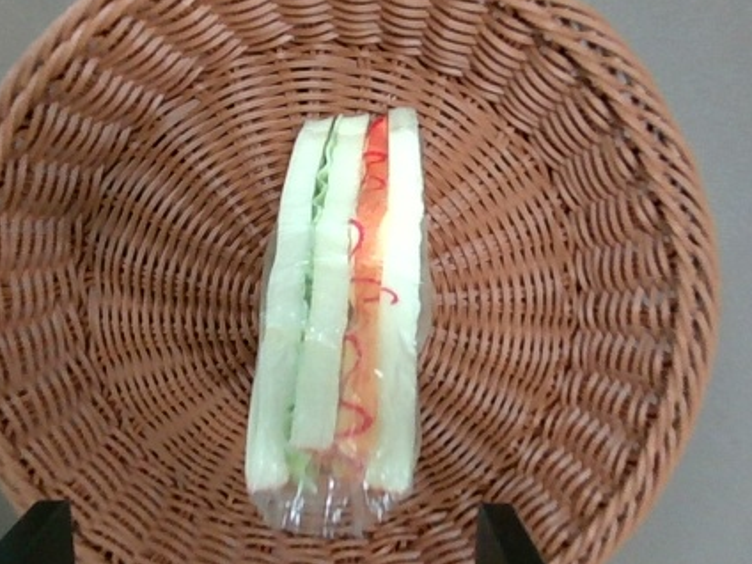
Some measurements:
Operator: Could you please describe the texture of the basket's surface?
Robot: Woven, with ridged strands
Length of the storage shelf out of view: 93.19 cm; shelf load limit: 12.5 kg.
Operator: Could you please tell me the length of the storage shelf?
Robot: 93.19 cm
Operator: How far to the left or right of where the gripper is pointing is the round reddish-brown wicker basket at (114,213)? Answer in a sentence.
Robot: It's 82 millimeters to the left.
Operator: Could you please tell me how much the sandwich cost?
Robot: The photo can't tell me that.
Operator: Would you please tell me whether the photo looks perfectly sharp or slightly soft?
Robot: Slightly soft
